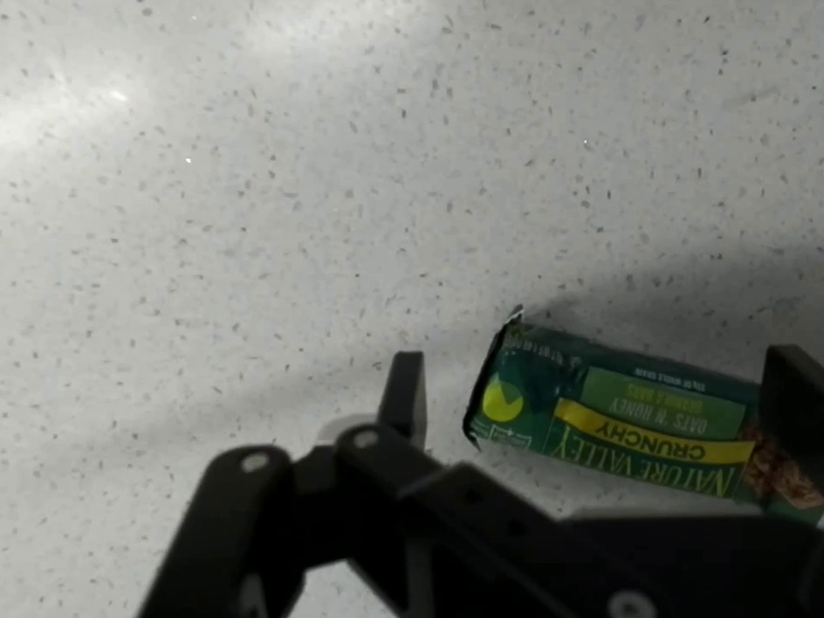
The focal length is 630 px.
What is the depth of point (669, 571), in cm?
8.4
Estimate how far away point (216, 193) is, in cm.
21.9
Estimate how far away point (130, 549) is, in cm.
25.3
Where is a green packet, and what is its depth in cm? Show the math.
Pixel: (643, 417)
Endpoints: (641, 479), (670, 360)
Size in the image = √((670 − 641)² + (479 − 360)²) = 122 px
Actual size ≈ 4.1 cm
Distance from the camera = focal length × actual size / size in the image = 630 × 4.1 / 122 = 21.2 cm
